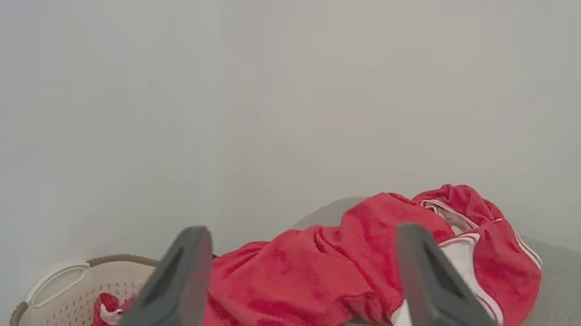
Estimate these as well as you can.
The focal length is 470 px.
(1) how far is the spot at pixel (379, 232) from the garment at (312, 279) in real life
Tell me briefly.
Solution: 7.8 centimeters
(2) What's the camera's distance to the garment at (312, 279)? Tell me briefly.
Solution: Roughly 35.4 centimeters from the viewpoint.
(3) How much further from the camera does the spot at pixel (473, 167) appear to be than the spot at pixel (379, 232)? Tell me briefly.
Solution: Looks like 28.8 centimeters.
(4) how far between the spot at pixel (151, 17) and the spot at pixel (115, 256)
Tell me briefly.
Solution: Best guess: 39.9 centimeters.
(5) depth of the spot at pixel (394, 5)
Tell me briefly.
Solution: 65.3 centimeters from the camera.
